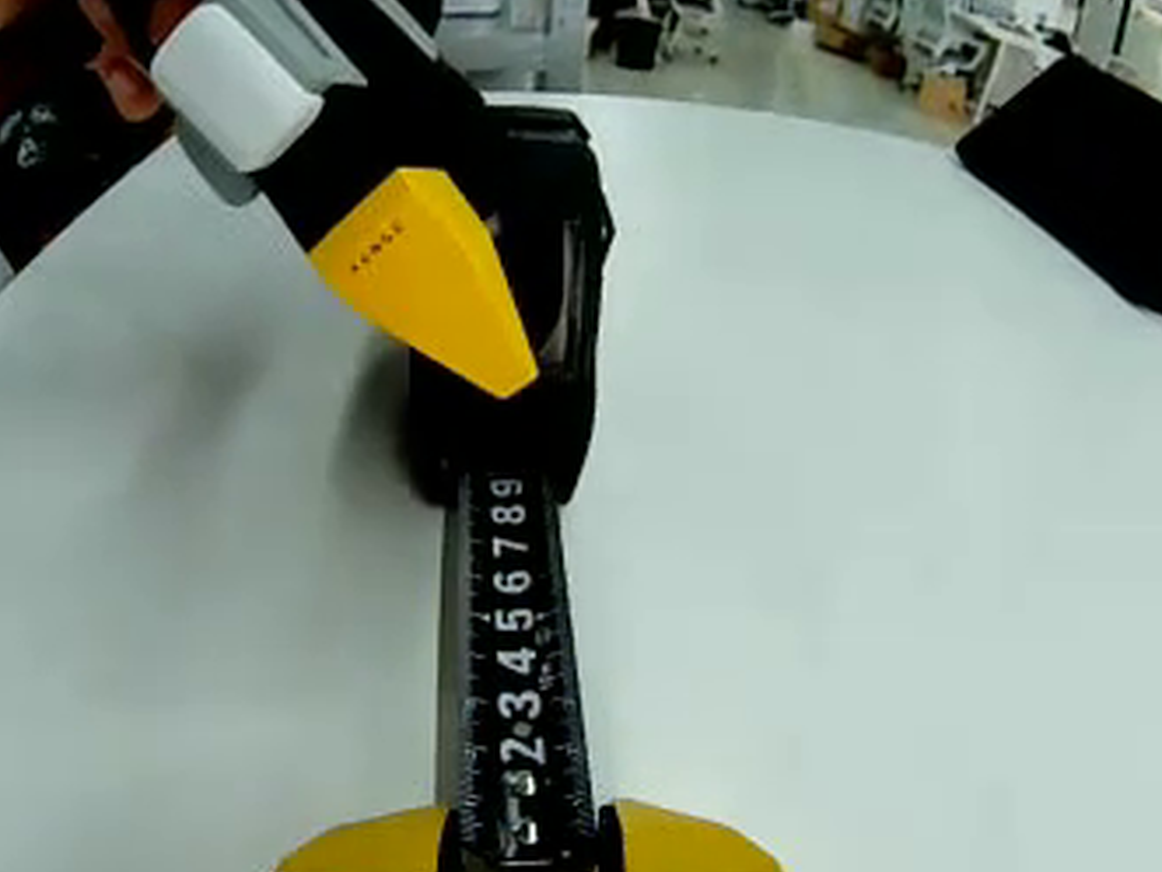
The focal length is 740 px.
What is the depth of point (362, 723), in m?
0.14
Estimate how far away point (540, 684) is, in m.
0.13
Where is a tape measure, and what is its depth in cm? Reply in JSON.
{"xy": [526, 807], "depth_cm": 11.1}
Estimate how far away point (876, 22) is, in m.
4.12
